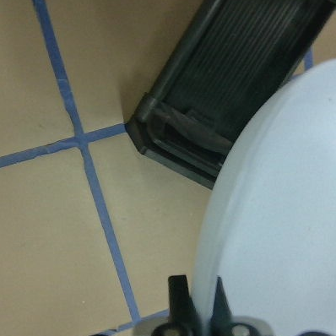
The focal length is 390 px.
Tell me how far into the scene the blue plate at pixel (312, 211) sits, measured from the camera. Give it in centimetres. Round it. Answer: 21
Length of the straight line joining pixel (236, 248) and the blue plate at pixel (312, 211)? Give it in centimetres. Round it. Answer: 5
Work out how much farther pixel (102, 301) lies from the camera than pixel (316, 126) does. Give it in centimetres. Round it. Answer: 25
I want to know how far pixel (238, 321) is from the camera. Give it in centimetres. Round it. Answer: 12
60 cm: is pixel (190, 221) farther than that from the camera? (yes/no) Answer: No
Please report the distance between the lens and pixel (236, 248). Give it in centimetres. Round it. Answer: 18
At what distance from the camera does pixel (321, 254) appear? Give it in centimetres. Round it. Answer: 22
